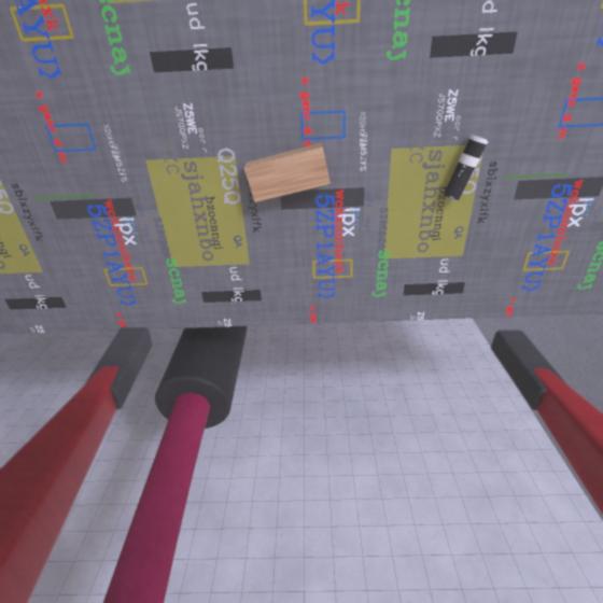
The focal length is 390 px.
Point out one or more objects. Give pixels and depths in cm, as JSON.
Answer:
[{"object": "battery", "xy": [465, 167], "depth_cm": 31.5}, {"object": "block", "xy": [288, 172], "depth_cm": 31.3}]

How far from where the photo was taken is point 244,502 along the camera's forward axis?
611 mm

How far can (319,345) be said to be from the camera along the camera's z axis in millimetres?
934

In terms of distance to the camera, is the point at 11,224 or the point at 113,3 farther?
the point at 11,224

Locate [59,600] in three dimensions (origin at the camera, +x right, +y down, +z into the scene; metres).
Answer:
(-0.320, 0.395, 0.510)

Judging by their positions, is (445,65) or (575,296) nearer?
(445,65)

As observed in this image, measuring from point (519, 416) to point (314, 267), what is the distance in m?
0.58

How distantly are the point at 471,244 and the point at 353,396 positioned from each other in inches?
19.39

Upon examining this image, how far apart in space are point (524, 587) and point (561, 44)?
1.987ft

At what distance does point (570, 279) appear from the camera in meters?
0.39

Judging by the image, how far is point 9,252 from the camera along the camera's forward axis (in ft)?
1.22

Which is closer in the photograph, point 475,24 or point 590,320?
point 475,24

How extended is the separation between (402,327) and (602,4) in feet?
2.49

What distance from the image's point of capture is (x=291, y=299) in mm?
401

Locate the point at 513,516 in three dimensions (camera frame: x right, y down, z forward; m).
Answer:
(0.315, 0.320, 0.574)

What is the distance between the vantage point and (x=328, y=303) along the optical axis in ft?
1.32

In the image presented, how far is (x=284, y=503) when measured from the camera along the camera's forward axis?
1.990 ft

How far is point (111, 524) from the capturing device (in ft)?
1.94
